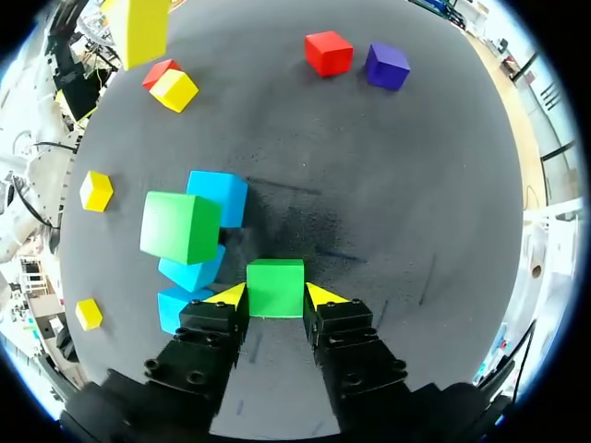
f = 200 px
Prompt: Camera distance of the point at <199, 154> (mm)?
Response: 141 mm, roughly.

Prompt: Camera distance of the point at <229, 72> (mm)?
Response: 148 mm, roughly.

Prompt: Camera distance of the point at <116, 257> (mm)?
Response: 143 mm, roughly.

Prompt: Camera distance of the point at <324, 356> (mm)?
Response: 54 mm, roughly.

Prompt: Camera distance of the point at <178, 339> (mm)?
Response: 54 mm, roughly.

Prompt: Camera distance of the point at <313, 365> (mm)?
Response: 116 mm, roughly.

